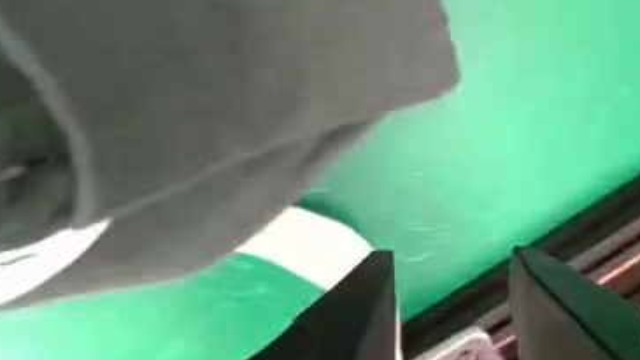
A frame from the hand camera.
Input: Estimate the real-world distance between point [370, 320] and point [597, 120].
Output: 14.4 centimetres
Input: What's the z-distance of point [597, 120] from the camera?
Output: 18.2 centimetres
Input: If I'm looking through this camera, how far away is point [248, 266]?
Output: 17.8 centimetres
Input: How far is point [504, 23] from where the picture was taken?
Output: 15.6 centimetres
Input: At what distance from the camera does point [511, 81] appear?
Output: 16.7 centimetres
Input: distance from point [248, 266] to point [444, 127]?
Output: 7.3 centimetres
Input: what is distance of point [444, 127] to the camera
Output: 16.9 centimetres
